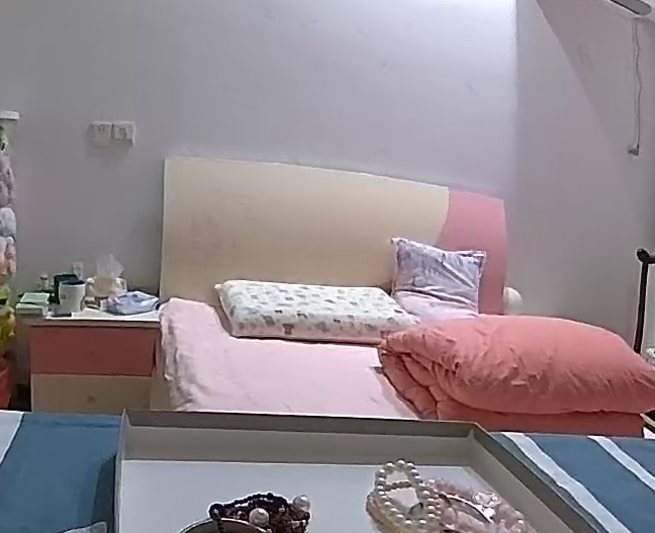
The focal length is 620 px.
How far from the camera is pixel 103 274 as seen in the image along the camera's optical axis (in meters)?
2.19

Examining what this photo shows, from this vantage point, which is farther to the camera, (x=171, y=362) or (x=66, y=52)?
(x=66, y=52)

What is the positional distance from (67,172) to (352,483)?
83.14 inches

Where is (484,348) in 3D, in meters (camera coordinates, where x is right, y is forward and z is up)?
(0.390, 1.495, -0.180)

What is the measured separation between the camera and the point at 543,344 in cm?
154.9

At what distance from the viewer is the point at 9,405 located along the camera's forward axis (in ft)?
6.64

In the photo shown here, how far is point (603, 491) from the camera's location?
54.9cm

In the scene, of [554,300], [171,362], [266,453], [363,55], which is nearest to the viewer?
[266,453]

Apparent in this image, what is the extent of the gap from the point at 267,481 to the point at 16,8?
233.8 cm

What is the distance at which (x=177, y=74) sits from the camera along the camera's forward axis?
7.695 ft

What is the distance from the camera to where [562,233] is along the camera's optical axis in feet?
9.74

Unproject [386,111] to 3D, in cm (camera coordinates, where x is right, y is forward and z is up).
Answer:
(27.7, 262.4, 66.1)

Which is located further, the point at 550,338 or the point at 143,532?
the point at 550,338

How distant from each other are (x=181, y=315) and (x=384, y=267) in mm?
882

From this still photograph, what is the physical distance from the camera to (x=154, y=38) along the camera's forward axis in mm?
2301

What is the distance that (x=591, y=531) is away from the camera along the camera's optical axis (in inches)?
15.46

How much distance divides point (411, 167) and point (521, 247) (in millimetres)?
669

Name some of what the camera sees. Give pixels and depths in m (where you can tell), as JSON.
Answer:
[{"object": "silver bangle", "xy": [249, 529]}, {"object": "bed", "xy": [345, 372], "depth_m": 1.820}]
